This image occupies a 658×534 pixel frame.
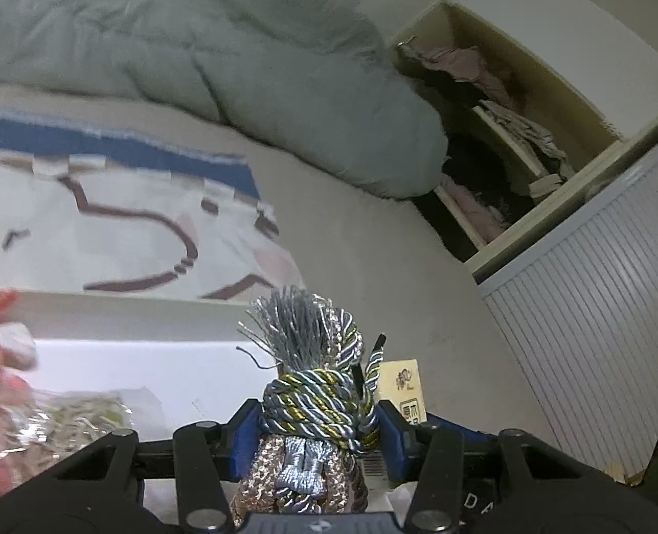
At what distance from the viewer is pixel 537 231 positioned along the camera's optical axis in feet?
2.97

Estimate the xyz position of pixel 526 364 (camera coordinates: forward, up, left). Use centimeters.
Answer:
(89.6, -24.3, -53.1)

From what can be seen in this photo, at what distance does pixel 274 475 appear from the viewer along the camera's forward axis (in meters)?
0.10

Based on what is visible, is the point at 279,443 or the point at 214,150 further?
the point at 214,150

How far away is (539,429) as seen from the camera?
756 mm

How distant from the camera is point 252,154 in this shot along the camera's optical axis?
0.61m

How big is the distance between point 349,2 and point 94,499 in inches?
52.27

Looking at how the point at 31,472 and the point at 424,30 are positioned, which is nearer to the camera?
the point at 31,472

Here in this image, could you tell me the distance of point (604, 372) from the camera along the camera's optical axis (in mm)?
765

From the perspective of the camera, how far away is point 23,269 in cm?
21.5

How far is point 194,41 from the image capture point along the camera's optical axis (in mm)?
497

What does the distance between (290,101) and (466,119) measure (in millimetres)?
798

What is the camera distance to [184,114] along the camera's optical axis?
548 millimetres

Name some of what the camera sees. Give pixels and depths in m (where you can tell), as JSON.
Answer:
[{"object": "white box", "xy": [141, 361], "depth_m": 0.242}, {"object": "crinkly clear packet", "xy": [75, 417]}, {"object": "slatted cabinet door", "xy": [627, 294], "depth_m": 0.755}]

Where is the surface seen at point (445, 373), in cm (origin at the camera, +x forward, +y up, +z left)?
(58.7, -17.1, -19.2)

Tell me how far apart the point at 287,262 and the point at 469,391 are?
40.4cm

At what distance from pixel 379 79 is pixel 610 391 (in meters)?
1.02

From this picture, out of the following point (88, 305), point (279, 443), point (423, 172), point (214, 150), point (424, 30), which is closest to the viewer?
point (279, 443)
